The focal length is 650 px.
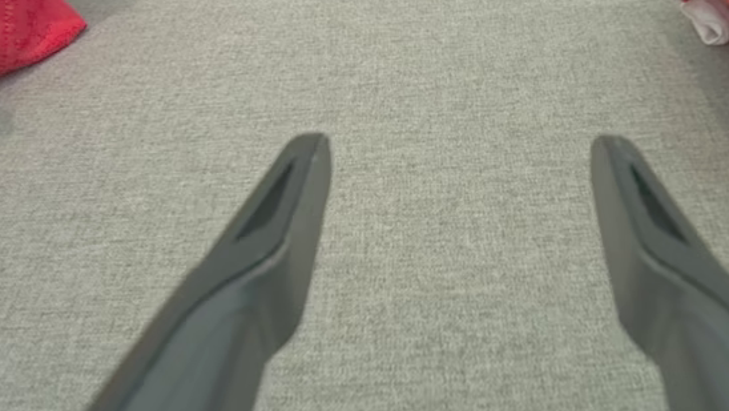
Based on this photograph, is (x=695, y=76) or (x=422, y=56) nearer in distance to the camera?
(x=695, y=76)

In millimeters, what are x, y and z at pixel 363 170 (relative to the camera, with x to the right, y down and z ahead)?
(0, -12, 223)

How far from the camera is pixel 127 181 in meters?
0.24

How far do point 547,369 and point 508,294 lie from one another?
0.02m

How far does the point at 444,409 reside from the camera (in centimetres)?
16.9

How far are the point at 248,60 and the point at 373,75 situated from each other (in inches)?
2.21

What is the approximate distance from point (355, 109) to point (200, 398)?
0.18 meters

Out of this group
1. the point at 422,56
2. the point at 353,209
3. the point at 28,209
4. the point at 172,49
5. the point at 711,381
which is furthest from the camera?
the point at 172,49

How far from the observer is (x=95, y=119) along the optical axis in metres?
0.26

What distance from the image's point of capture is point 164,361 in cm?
7.0

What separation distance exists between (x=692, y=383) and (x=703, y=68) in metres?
0.20

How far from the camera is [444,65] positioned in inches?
9.98

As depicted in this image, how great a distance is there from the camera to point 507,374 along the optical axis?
0.562 feet

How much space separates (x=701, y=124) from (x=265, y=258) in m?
0.19

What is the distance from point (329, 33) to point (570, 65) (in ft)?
0.35

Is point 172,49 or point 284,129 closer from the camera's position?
point 284,129

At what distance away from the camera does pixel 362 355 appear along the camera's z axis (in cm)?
18.1

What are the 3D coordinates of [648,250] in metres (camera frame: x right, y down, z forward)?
(0.035, 0.006, 0.078)

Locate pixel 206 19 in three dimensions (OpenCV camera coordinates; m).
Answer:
(-0.073, -0.087, 0.304)

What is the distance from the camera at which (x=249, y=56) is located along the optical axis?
0.28 metres

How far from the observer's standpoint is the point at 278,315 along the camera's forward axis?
84mm

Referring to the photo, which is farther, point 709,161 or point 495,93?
point 495,93

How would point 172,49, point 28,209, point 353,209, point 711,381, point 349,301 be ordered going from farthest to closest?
point 172,49 > point 28,209 > point 353,209 > point 349,301 > point 711,381
